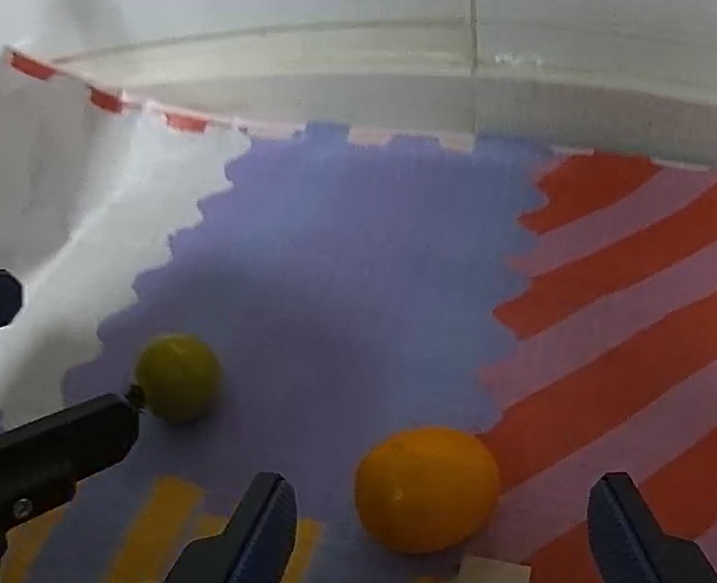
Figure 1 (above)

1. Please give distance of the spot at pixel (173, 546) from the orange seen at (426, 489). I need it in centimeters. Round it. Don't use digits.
Eight centimetres.
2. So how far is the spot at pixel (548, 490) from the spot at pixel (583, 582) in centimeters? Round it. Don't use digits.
Three centimetres.
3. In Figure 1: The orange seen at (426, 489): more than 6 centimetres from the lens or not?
Yes.
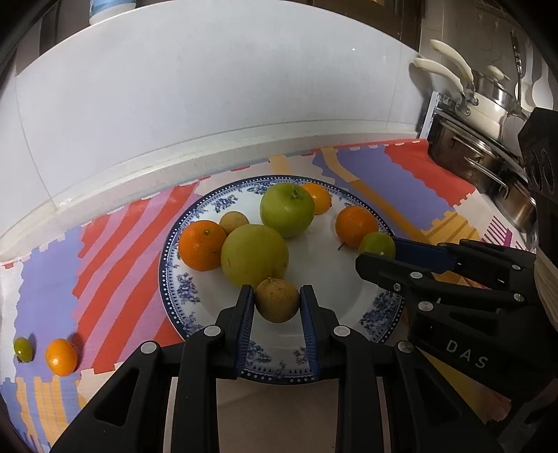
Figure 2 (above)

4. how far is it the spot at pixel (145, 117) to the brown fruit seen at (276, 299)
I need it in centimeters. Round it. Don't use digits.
Twenty-three centimetres.
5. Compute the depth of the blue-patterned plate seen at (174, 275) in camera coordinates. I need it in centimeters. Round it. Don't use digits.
Sixteen centimetres.
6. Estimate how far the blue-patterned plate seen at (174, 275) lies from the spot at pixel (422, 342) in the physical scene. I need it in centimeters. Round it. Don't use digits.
Seventeen centimetres.
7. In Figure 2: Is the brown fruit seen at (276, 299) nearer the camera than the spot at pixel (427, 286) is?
No.
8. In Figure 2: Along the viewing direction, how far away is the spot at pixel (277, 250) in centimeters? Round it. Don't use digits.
Fourteen centimetres.
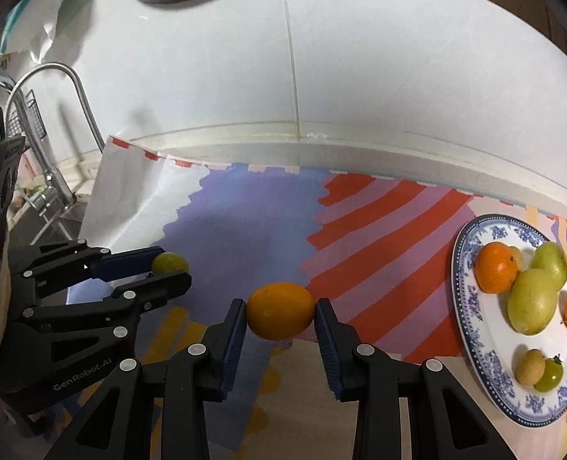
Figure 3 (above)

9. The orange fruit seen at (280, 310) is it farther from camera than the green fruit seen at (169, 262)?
No.
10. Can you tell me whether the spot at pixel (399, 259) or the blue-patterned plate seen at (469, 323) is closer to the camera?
The blue-patterned plate seen at (469, 323).
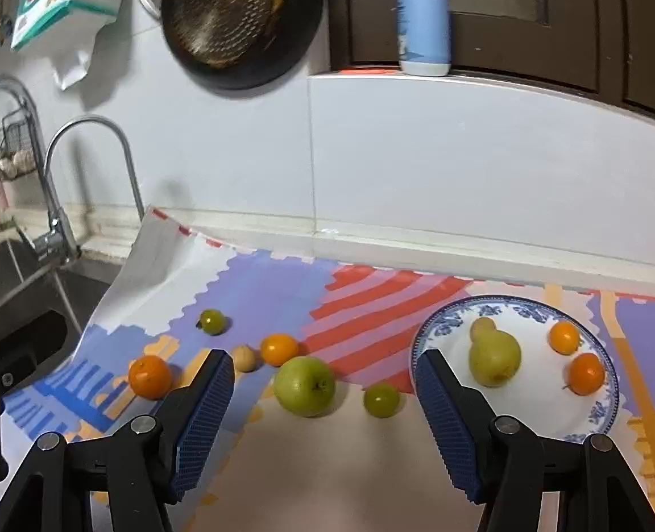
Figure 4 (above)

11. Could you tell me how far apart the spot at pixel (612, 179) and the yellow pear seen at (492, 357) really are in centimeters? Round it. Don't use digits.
Twenty-seven centimetres.
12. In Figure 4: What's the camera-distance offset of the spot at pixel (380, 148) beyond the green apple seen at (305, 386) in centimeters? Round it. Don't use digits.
Fourteen centimetres.
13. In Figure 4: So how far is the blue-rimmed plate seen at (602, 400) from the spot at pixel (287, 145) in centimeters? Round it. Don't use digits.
Forty-five centimetres.
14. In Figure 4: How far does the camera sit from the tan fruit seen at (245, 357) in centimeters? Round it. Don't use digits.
Thirty-one centimetres.
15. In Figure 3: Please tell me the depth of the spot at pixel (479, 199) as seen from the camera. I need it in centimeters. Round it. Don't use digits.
Twenty centimetres.
